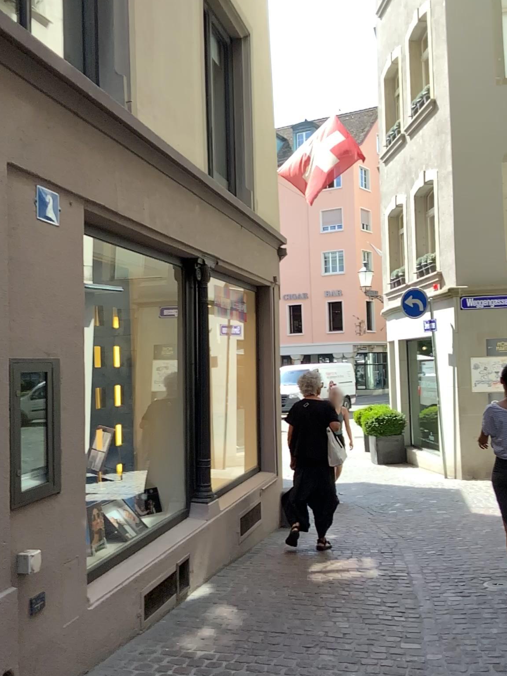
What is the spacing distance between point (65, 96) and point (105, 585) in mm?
2554

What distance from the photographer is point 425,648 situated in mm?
3906

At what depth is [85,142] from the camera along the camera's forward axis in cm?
369

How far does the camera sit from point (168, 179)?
15.5 ft

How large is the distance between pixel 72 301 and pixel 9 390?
77 cm

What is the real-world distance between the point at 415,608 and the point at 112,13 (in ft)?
13.9

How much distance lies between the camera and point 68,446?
351 cm

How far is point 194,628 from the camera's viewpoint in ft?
13.8

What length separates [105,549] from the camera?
438 centimetres

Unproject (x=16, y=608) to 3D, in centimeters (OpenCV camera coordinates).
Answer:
(-100, 114, 295)

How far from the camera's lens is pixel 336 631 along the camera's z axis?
418 centimetres

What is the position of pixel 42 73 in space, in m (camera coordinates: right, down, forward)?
(-0.95, -1.20, 3.20)

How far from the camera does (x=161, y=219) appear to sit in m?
4.57

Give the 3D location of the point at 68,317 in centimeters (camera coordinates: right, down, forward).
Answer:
(-94, -10, 359)

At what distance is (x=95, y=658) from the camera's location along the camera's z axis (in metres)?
3.70
